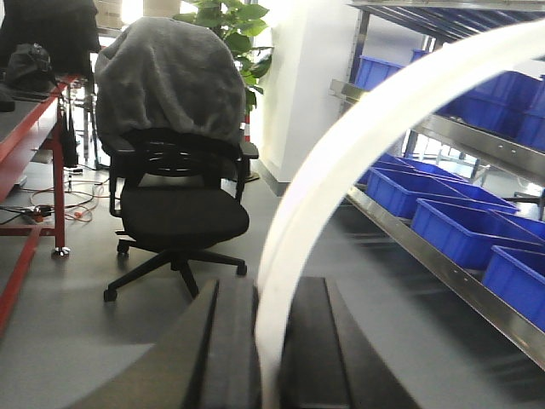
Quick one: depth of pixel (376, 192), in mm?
2280 mm, roughly.
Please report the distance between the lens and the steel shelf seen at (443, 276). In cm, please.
Approximately 177.1 cm.
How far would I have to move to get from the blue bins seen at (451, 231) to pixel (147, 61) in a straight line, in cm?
Around 137.9 cm.
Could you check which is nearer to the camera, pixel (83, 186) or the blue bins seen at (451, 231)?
The blue bins seen at (451, 231).
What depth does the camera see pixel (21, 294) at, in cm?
Roughly 173.9 cm from the viewpoint.
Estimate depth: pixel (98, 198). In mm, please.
I'd say 2615 mm.
